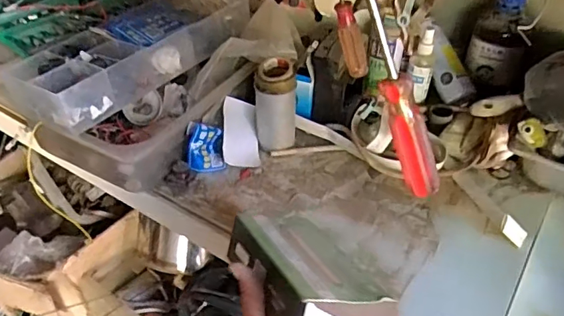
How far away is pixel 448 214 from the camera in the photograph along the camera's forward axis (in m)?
0.63

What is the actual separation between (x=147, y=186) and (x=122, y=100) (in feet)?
0.39

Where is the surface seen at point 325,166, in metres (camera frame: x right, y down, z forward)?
(0.060, 0.012, 0.698)

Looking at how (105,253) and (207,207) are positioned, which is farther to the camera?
(105,253)

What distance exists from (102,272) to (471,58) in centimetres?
72.0

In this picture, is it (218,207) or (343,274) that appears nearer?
(343,274)

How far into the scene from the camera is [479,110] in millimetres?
640

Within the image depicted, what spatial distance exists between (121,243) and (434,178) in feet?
2.34

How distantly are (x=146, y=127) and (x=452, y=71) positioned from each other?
1.515 feet

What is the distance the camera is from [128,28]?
0.64 meters

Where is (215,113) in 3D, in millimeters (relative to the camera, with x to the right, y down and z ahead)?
(-93, -61, 699)

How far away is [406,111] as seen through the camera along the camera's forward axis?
324 millimetres

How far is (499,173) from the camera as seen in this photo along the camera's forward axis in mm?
679

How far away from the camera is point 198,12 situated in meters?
0.69

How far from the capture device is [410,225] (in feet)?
2.03

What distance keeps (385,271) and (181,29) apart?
1.265 ft

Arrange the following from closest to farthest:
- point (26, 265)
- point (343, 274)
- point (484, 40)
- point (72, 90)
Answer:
point (343, 274), point (72, 90), point (484, 40), point (26, 265)

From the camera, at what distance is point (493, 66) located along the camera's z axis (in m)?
0.77

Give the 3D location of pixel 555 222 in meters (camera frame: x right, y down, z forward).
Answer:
(0.335, 0.079, 0.617)

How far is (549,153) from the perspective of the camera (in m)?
0.64

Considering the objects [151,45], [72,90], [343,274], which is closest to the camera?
[343,274]

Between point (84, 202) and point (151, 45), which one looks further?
point (84, 202)

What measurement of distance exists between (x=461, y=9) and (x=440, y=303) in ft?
1.61
